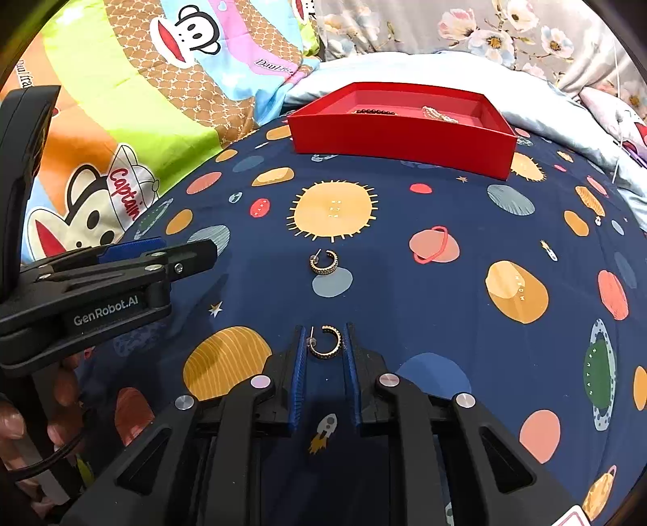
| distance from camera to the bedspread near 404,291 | 139 mm |
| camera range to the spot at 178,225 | 226 mm |
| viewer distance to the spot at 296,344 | 104 mm |
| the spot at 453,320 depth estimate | 122 mm |
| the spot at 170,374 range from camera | 125 mm |
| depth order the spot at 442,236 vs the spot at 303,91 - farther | The spot at 303,91 |
